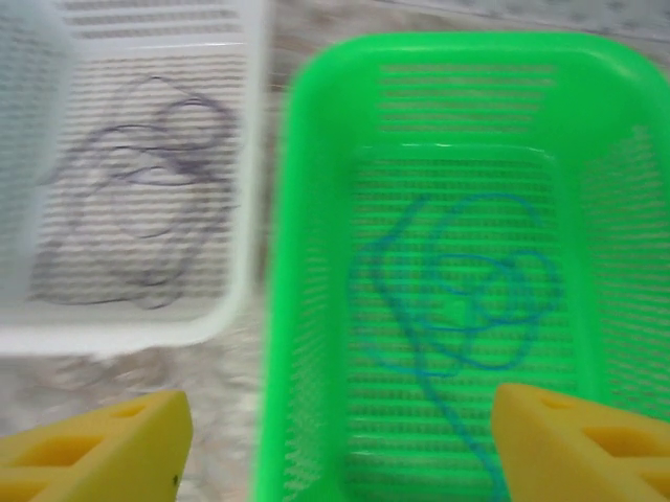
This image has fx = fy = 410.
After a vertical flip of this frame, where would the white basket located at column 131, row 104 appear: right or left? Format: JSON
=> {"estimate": "left"}
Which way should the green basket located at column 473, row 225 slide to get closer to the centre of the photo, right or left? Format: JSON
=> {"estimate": "left"}
